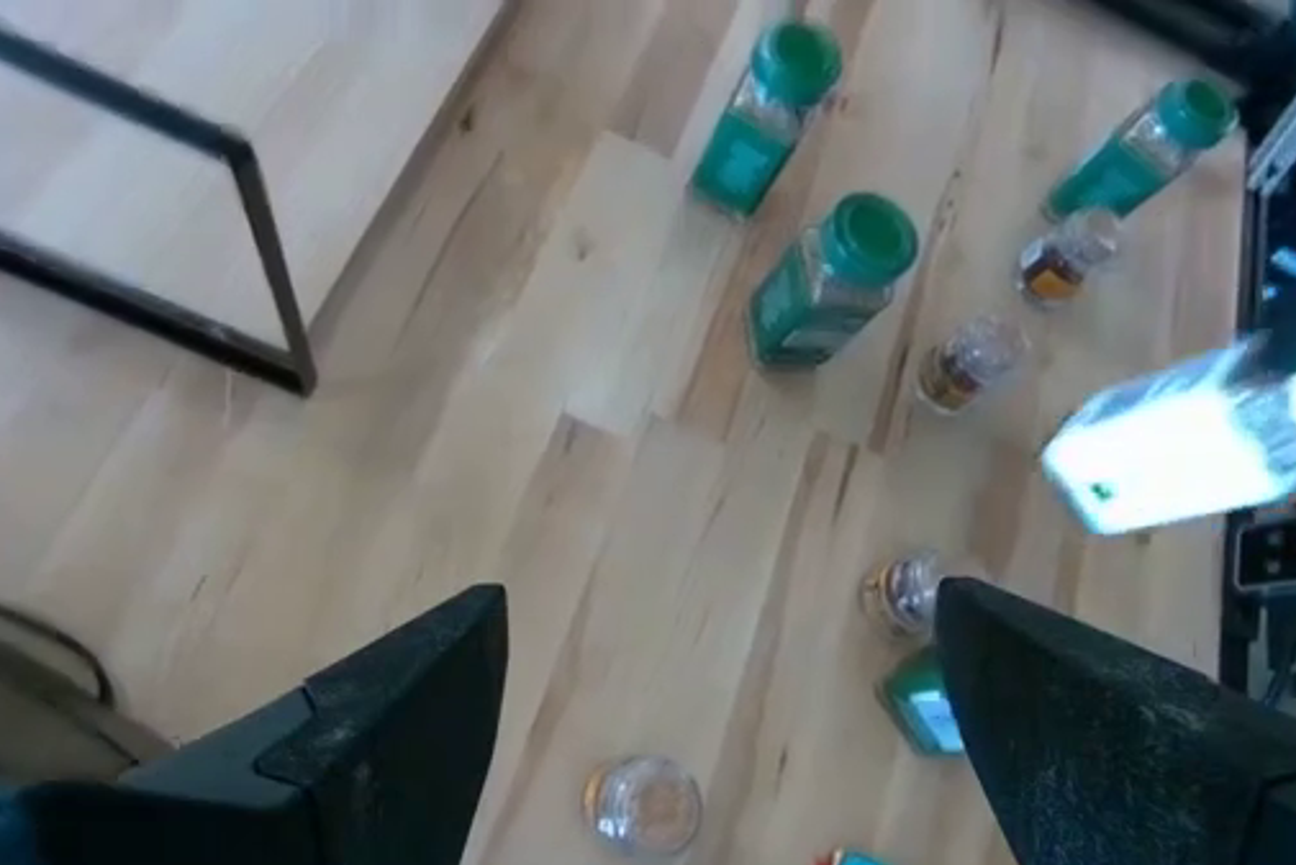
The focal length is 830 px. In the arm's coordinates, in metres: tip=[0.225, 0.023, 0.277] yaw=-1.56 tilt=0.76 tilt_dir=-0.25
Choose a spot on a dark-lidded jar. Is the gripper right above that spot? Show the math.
Dark-lidded jar: pixel (794, 73)
Where the gripper would land: (506, 745)
Offset right in the picture ~ 0.109 m
Offset up in the picture ~ 0.302 m
Picture right, in the arm's axes = (cos(yaw), sin(yaw)) = (cos(-1.56), sin(-1.56)) = (0.011, -1.000)
Picture up, in the arm's axes = (-sin(yaw), cos(yaw)) = (1.000, 0.011)
Move = offset right * picture right + offset up * picture up = 0.109 * (0.011, -1.000) + 0.302 * (1.000, 0.011) = (0.303, -0.106) m
Goal = tip + move = (0.225, 0.023) + (0.303, -0.106) = (0.528, -0.083) m
Distance to move = sqrt(0.303**2 + (-0.106)**2) = 0.321 m
Lined up (within 0.02 m)? 0.321 >= 0.02, so no
